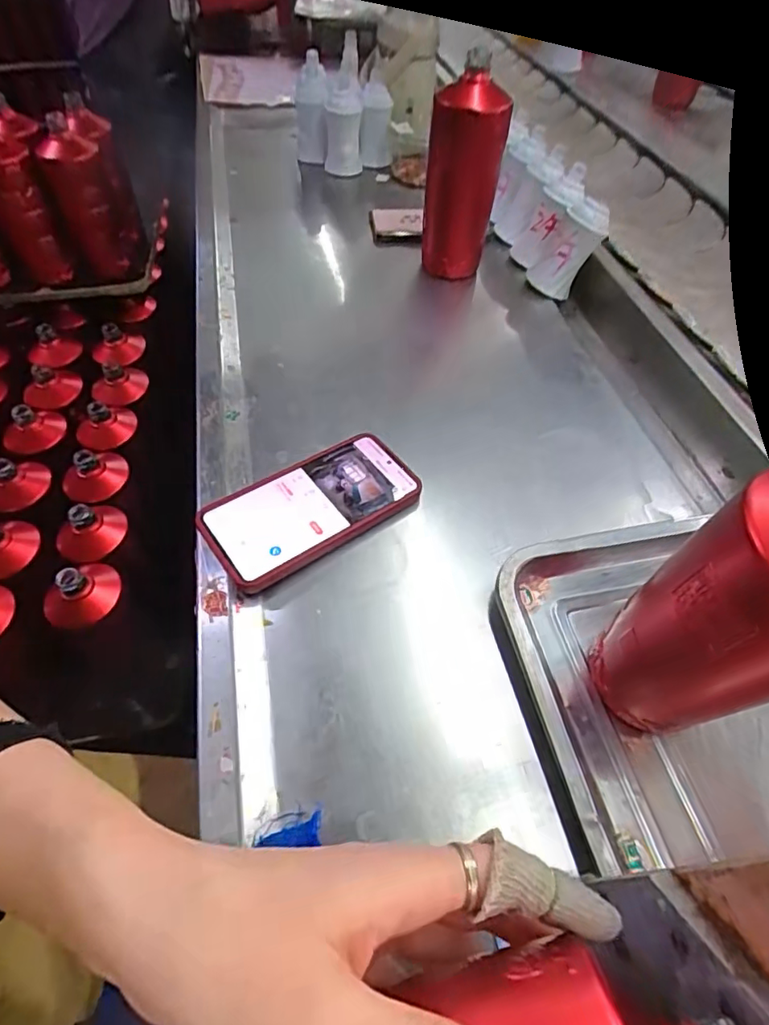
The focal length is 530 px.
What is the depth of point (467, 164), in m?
0.595
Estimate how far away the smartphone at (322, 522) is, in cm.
41.7
